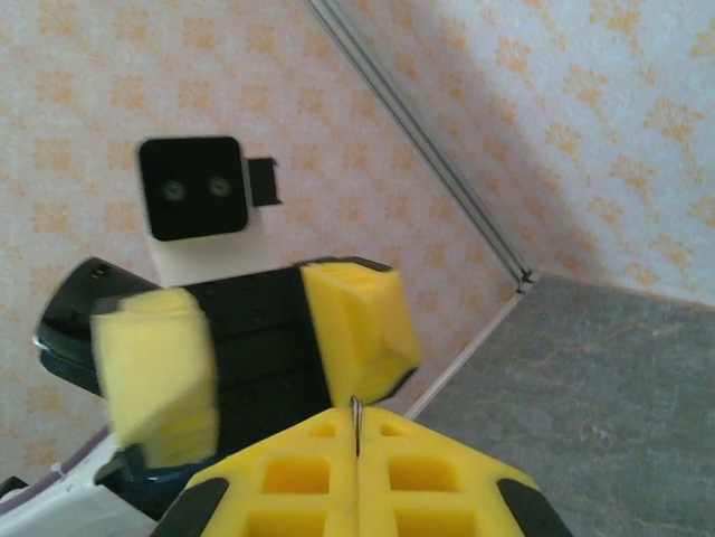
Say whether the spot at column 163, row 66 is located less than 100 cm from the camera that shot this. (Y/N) Y.
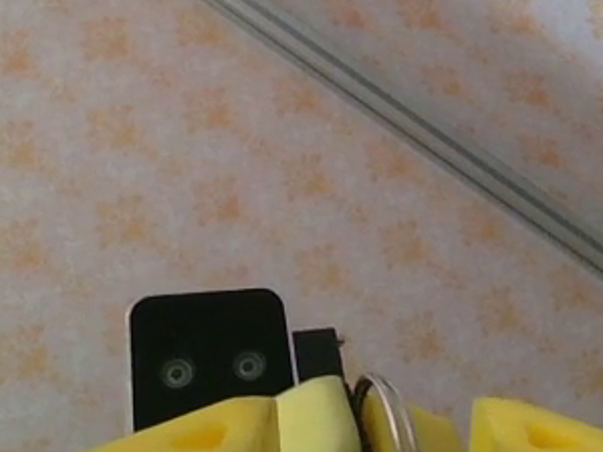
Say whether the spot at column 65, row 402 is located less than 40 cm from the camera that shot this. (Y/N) N.
